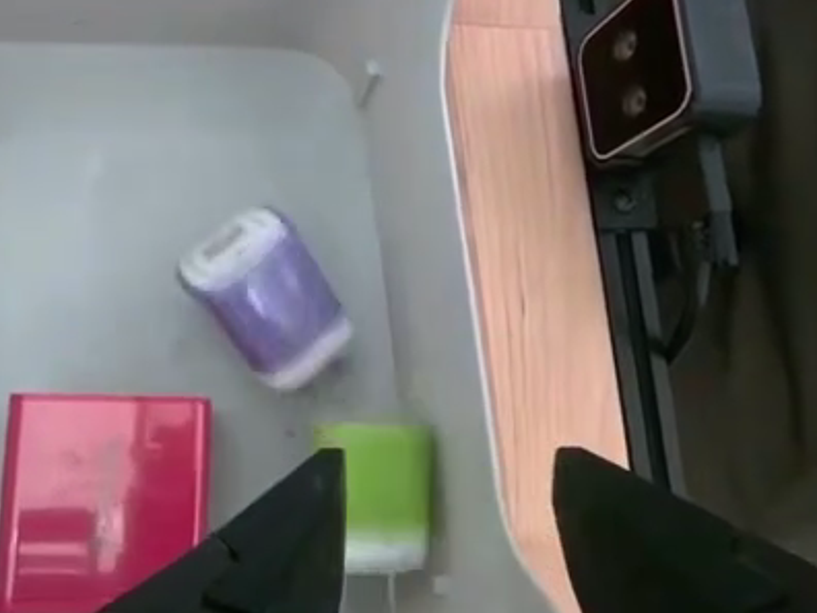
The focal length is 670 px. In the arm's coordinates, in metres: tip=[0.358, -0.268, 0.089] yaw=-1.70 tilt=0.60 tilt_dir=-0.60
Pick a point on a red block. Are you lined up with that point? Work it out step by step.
Red block: at (106, 500)
Going straight down, the gripper lands at: (355, 472)
Offset right in the image ≈ -0.058 m
Offset up in the image ≈ -0.006 m
Image right, in the arm's axes = (cos(yaw), sin(yaw)) = (cos(-1.70), sin(-1.70)) = (-0.129, -0.992)
Image up, in the arm's axes = (-sin(yaw), cos(yaw)) = (0.992, -0.129)
Move = offset right * image right + offset up * image up = -0.058 * (-0.129, -0.992) + (-0.006) * (0.992, -0.129) = (0.002, 0.058) m
Goal = tip + move = (0.358, -0.268) + (0.002, 0.058) = (0.360, -0.210) m
Distance to move = sqrt(0.002^2 + 0.058^2) = 0.058 m
Lined up (within 0.02 m)? 0.058 >= 0.02, so no
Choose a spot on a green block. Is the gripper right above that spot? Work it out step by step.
Green block: at (380, 488)
Going straight down, the gripper lands at: (355, 472)
Offset right in the image ≈ 0.007 m
Offset up in the image ≈ -0.004 m
Image right, in the arm's axes = (cos(yaw), sin(yaw)) = (cos(-1.70), sin(-1.70)) = (-0.129, -0.992)
Image up, in the arm's axes = (-sin(yaw), cos(yaw)) = (0.992, -0.129)
Move = offset right * image right + offset up * image up = 0.007 * (-0.129, -0.992) + (-0.004) * (0.992, -0.129) = (-0.005, -0.006) m
Goal = tip + move = (0.358, -0.268) + (-0.005, -0.006) = (0.353, -0.274) m
Distance to move = sqrt((-0.005)^2 + (-0.006)^2) = 0.008 m
Lined up (within 0.02 m)? 0.008 < 0.02, so yes
